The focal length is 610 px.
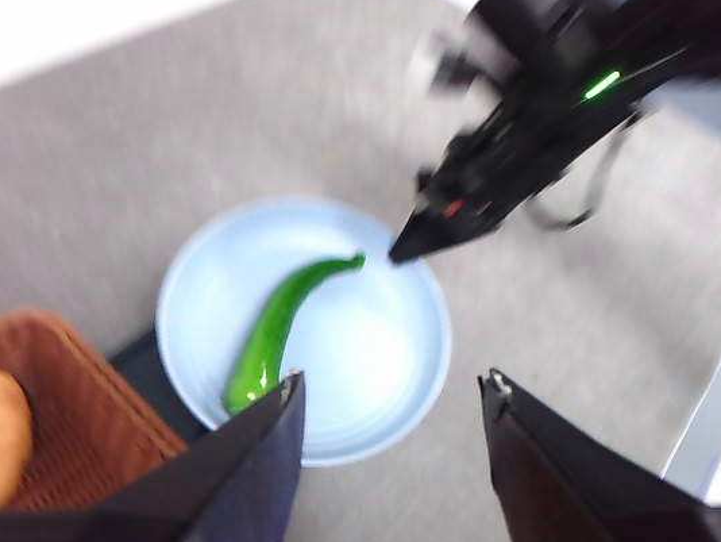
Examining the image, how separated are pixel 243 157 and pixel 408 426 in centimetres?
36.4

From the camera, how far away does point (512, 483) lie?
109 millimetres

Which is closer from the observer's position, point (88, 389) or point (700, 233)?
point (88, 389)

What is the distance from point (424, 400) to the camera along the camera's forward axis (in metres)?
0.49

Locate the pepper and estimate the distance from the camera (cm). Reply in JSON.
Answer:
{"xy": [280, 329], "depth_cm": 48.9}

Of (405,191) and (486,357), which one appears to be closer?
(486,357)

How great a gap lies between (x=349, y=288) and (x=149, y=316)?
17.5 cm

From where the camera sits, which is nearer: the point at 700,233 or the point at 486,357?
the point at 486,357

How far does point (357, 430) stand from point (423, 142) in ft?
1.29

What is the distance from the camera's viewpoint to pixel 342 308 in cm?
55.7

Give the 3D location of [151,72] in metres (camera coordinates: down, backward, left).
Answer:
(-0.240, -0.758, 0.251)

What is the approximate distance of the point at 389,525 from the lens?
45.0 centimetres

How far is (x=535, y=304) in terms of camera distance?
0.60 m

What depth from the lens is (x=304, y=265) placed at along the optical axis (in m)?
0.54

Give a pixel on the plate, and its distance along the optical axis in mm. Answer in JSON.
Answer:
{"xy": [373, 361], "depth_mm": 524}

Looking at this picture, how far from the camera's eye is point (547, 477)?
91 mm

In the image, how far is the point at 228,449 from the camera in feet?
0.32

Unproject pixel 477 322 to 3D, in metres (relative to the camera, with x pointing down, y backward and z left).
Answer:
(0.049, -0.579, -0.111)

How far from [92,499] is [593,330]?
0.45 m
